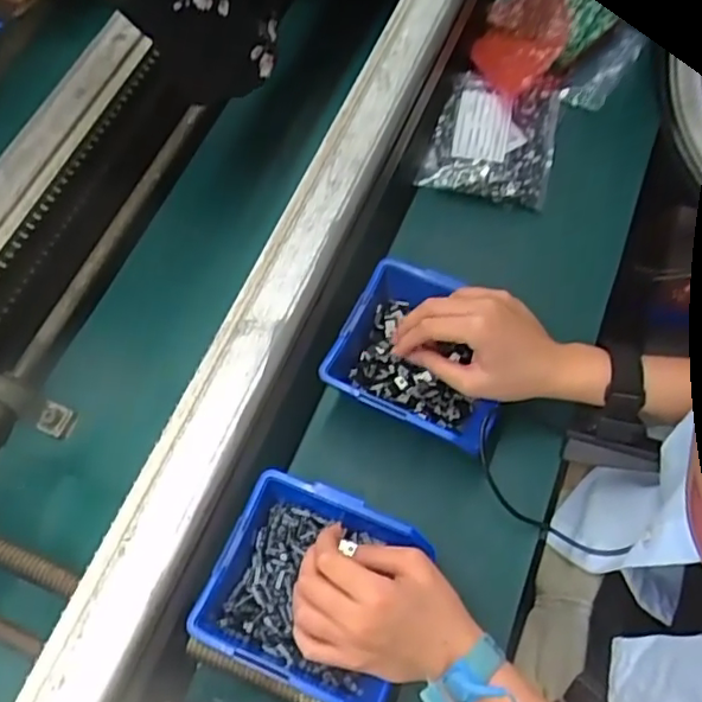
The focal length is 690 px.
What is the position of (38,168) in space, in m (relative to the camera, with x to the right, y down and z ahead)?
(-0.249, -0.145, 0.547)

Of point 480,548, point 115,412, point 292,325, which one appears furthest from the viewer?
point 115,412

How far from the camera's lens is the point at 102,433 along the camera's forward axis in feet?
1.925

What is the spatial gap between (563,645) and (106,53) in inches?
24.56

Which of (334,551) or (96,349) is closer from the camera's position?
(334,551)

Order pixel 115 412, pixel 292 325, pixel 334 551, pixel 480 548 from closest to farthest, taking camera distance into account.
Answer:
1. pixel 334 551
2. pixel 292 325
3. pixel 480 548
4. pixel 115 412

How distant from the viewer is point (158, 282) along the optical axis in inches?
25.74

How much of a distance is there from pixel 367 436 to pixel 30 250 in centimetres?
30.8

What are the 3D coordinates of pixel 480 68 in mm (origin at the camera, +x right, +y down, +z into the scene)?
(137, -297, 723)

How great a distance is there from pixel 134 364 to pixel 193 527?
9.65 inches

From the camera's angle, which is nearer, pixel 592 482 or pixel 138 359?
pixel 592 482

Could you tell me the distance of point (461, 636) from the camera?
0.427 m

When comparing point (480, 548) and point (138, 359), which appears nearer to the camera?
point (480, 548)

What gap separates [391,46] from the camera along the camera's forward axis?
0.588m

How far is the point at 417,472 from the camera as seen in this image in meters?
0.564

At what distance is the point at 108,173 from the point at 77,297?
11.3 cm

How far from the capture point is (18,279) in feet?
1.788

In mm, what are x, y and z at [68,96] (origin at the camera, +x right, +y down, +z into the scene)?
(-232, -208, 563)

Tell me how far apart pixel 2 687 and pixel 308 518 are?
0.843 feet

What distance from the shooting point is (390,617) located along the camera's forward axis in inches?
16.21

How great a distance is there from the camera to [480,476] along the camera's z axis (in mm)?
553

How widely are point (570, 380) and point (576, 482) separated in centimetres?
11.6

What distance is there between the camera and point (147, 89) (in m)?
0.612
